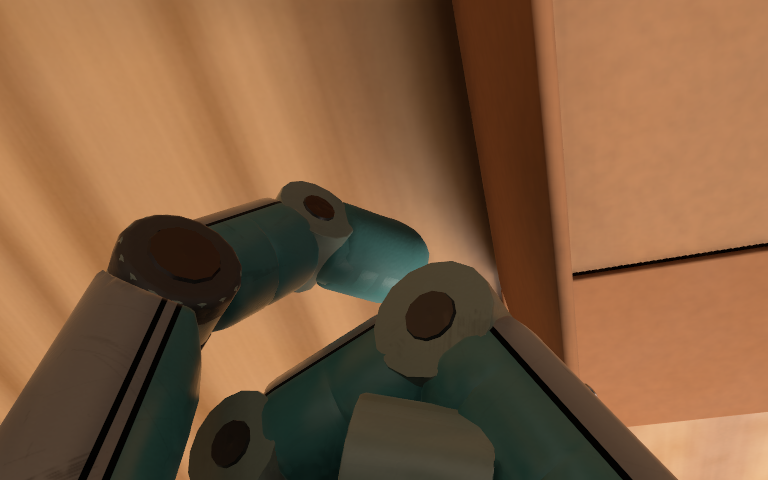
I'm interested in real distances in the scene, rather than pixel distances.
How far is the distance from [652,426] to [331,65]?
0.235 metres

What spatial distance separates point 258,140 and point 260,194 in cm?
2.2

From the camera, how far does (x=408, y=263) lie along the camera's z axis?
4.61 inches

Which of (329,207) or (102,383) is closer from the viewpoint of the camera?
(102,383)

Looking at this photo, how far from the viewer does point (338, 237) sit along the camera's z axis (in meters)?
0.107

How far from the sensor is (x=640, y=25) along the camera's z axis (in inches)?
6.65

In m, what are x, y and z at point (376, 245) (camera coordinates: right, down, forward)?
(-0.001, 0.001, 0.113)

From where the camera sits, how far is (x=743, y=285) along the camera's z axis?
221mm

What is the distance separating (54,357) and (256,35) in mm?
138

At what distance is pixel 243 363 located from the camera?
0.883 ft

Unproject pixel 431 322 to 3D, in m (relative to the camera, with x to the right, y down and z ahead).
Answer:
(0.006, 0.011, 0.074)

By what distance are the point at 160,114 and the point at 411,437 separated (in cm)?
16.9

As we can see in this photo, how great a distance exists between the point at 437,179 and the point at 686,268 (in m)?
0.102

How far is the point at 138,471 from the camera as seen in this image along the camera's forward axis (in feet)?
0.190

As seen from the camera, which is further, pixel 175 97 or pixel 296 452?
pixel 175 97

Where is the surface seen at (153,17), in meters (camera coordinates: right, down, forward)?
(-0.072, -0.069, 0.177)

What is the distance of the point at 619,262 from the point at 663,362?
0.060m

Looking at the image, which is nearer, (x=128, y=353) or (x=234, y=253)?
(x=128, y=353)

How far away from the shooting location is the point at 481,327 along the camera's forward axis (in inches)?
2.78

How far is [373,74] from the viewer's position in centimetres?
18.4

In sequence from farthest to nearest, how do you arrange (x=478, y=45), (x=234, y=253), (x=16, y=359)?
(x=16, y=359)
(x=478, y=45)
(x=234, y=253)

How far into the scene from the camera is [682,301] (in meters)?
0.227

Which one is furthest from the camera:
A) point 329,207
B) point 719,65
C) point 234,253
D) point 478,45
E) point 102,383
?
point 719,65
